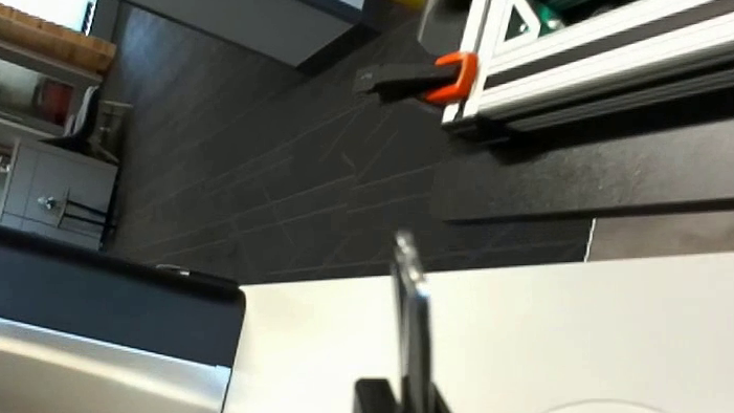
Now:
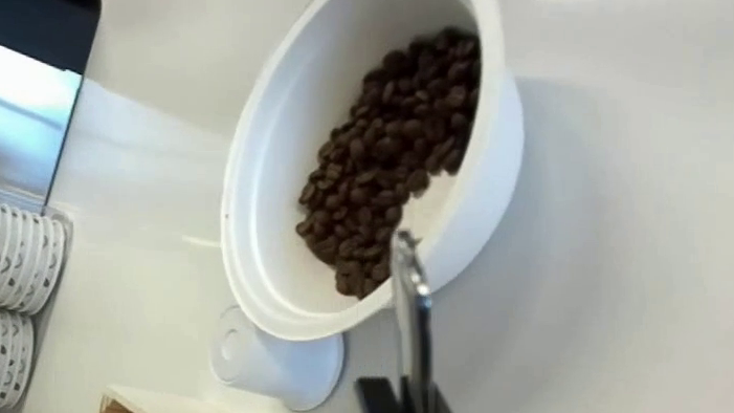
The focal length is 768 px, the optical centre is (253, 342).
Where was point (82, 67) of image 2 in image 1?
[231, 360]
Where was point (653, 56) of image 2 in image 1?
out of view
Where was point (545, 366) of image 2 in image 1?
out of view
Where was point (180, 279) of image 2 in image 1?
out of view
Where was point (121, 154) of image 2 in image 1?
out of view
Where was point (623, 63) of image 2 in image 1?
out of view
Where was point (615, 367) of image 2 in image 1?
out of view
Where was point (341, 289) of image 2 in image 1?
out of view
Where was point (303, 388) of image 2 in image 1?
out of view
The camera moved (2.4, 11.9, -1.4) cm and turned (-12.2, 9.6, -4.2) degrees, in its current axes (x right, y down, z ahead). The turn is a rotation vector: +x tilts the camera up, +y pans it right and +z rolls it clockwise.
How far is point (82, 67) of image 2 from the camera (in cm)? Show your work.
Match in image 1: (231, 360)
Lens distortion: small
With the camera's turn undone = (231, 360) rotated by (12.2, -9.6, 4.2) degrees = (103, 187)
Shift in y = 187 - 67 = 120 px
Pixels from centre = 187 - 342 = -155 px
Depth = (focal length · move down - pixels from centre · move ahead) / shift = (768 · 11.9 - (-155) · (-1.4)) / 120 = (9139.2 - 217) / 120 = 8922.2 / 120 = 74.4 cm
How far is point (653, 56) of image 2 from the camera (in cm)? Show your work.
Match in image 1: out of view, so can't triangulate
Depth ≈ 25.4 cm
